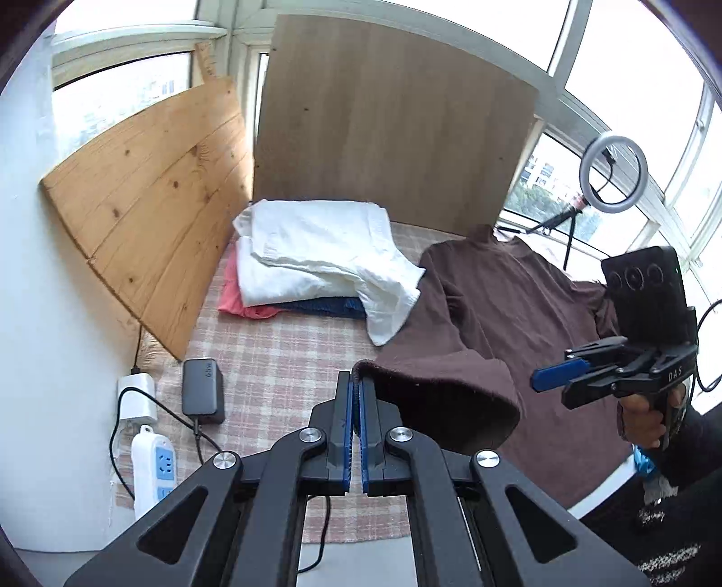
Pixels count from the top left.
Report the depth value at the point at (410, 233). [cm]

Approx. 55.6 centimetres.

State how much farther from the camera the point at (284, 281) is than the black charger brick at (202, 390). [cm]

Approx. 9.3 centimetres.

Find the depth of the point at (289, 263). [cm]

Approx. 35.4 centimetres.

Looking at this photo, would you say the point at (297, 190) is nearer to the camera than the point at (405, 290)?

No.

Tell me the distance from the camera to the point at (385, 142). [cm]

Approx. 43.7 centimetres.

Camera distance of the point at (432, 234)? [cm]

Approx. 57.2 centimetres.

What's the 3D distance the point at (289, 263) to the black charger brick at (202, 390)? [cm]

Approx. 19.3 centimetres.

